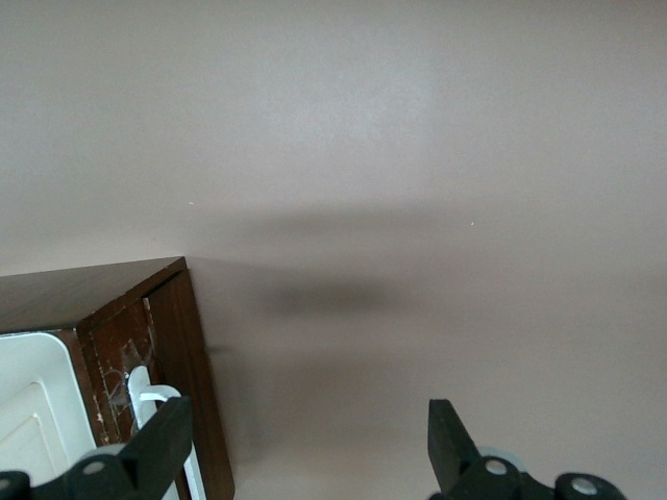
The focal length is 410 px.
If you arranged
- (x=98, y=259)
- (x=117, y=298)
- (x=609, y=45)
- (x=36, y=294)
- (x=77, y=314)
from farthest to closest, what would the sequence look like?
(x=98, y=259) → (x=609, y=45) → (x=36, y=294) → (x=117, y=298) → (x=77, y=314)

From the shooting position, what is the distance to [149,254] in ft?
1.604

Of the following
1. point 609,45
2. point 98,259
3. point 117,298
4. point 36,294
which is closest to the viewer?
point 117,298

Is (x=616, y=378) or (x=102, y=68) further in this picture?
(x=616, y=378)

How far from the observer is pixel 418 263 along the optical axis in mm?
484

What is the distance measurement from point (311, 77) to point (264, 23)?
0.071 m

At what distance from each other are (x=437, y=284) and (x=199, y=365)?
0.993ft

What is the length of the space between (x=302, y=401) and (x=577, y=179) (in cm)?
43.2

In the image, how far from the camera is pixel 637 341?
1.646 ft

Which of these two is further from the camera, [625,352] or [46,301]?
[625,352]

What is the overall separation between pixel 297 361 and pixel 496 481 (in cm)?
44.3

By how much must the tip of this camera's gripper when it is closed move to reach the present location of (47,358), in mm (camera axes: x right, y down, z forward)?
(-184, 17, 108)

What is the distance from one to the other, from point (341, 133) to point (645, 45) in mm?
327

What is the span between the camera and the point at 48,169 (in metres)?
0.463

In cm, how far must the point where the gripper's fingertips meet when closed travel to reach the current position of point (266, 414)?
42.2

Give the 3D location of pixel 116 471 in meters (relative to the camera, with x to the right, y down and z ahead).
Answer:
(-0.055, 0.054, 0.100)

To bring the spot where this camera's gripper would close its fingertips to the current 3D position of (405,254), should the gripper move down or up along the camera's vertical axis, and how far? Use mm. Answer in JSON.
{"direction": "up", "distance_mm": 54}

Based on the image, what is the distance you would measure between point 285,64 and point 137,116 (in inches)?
6.87

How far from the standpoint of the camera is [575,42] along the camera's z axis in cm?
41.8

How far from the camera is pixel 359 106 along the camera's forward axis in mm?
438

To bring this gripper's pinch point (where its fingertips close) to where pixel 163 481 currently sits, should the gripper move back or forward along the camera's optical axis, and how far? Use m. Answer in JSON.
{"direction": "back", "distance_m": 0.040}

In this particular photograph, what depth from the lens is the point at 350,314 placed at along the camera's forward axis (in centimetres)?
50.3

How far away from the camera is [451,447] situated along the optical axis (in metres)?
0.116

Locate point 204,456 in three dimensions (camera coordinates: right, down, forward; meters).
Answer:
(-0.155, 0.235, 0.470)

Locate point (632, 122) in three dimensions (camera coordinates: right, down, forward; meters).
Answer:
(0.321, -0.146, 0.437)

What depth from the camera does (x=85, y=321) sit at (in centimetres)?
29.9

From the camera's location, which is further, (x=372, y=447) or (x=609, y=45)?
(x=372, y=447)
